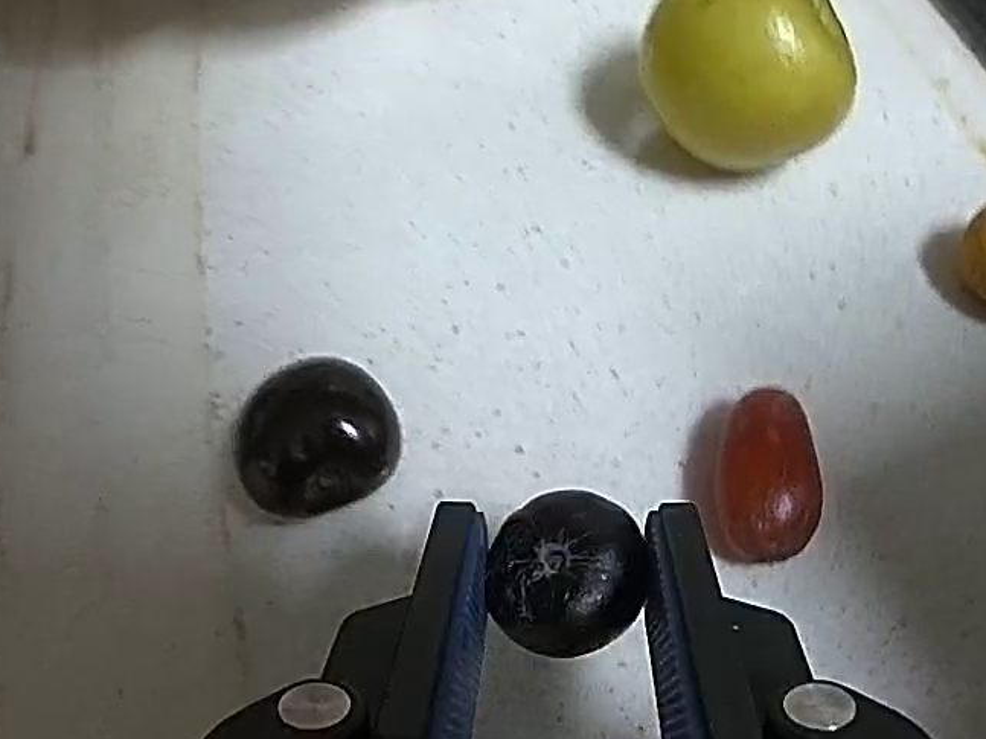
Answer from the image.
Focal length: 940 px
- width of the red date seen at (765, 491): 18 millimetres
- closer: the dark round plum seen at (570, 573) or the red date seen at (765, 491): The dark round plum
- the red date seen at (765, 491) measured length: 31 millimetres
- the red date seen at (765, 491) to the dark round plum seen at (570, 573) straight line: 51 millimetres
